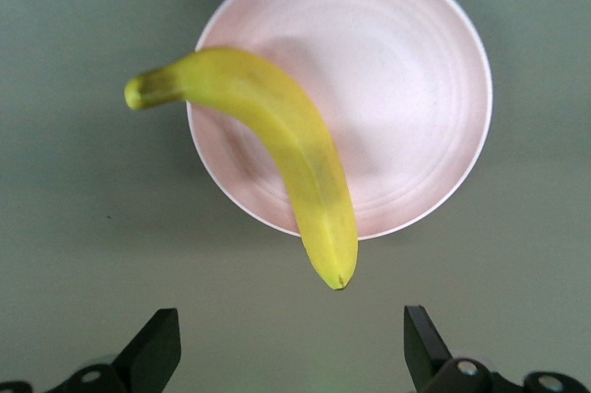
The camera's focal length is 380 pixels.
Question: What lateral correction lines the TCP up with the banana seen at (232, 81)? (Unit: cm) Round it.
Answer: Probably 4cm to the left.

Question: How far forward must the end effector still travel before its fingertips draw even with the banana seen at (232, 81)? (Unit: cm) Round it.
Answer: Approximately 7cm.

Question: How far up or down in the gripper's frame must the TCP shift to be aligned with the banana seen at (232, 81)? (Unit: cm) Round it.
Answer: The TCP, moving up or down in the end effector's frame to center on the banana seen at (232, 81), needs to go 11cm up.

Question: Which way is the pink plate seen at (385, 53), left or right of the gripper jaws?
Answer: My answer: right.

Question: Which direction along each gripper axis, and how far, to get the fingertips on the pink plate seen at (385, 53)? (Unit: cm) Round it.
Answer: The gripper should go 6cm to the right, 13cm up and 9cm forward.

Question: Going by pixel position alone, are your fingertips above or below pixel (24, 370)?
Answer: The fingertips appear above pixel (24, 370) in the picture.

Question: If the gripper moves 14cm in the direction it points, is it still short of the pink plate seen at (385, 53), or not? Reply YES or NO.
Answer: NO

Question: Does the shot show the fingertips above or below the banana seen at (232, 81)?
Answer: In the shot, the fingertips are below the banana seen at (232, 81).

